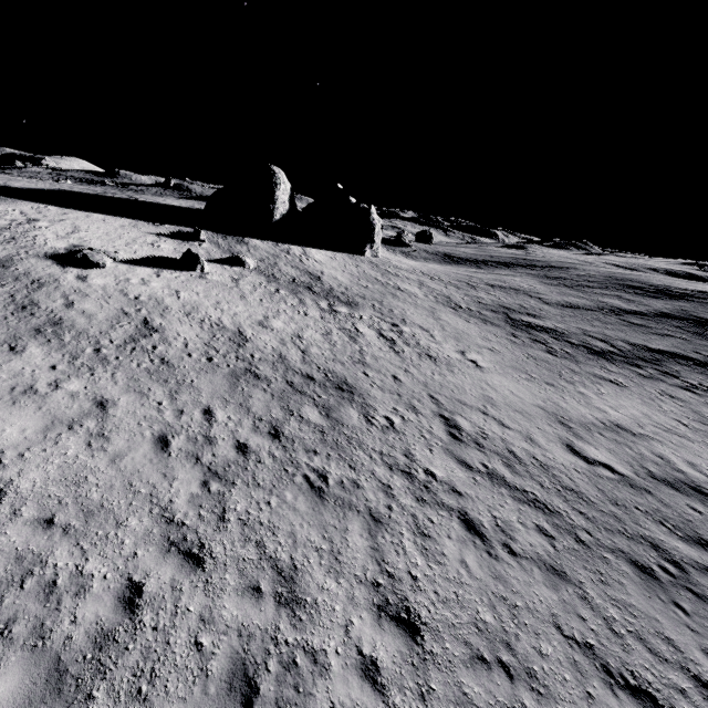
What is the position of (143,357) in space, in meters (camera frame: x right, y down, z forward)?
(-7.42, 0.14, 12.47)

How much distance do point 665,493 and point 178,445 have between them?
1497 centimetres

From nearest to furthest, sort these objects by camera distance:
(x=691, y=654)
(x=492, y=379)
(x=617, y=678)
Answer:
(x=617, y=678) → (x=691, y=654) → (x=492, y=379)

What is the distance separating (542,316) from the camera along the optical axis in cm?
3209

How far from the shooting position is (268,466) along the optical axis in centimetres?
930

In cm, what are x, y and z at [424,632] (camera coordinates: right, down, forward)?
(127, 501, 638)

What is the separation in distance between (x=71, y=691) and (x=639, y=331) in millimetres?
39475

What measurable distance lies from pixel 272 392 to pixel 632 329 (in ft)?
110

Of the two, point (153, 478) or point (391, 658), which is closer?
point (391, 658)

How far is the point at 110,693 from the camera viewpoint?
4.80 m

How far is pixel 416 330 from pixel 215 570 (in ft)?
61.9

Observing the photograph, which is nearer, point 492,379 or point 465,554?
point 465,554

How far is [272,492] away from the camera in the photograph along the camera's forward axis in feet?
28.0

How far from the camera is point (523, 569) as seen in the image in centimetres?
800

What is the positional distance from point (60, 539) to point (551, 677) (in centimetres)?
901

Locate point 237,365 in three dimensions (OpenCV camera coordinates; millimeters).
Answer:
(-4525, 450, 13727)

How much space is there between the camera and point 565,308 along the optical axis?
3644cm

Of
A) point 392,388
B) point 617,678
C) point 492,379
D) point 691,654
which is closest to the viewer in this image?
point 617,678

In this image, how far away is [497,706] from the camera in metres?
5.58

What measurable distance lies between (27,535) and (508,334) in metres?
26.3

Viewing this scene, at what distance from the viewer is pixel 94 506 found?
7160mm

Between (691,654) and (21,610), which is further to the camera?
(691,654)

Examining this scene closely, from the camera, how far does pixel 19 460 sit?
25.1 feet
